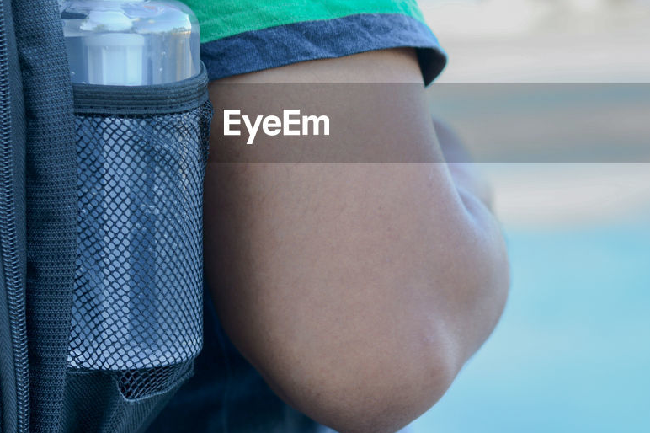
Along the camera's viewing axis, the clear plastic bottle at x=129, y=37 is 0.667 m out.
